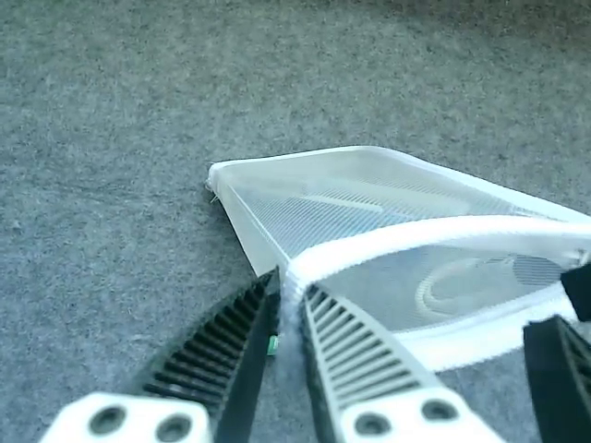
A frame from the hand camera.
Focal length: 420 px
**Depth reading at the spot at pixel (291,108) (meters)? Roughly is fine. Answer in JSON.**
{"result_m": 0.33}

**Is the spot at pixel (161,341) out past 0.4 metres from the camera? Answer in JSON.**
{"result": false}

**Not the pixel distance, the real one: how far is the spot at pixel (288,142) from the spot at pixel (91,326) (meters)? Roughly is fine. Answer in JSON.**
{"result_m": 0.19}

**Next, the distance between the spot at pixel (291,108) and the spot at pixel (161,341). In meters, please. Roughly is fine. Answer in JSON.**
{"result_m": 0.20}

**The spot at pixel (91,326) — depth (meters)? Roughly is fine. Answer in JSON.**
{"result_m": 0.28}

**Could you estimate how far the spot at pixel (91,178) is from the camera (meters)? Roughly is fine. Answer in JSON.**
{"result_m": 0.30}

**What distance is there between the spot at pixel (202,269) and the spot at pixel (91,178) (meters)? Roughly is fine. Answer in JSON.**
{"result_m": 0.11}

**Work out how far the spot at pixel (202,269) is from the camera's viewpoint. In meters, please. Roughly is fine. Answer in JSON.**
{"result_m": 0.29}

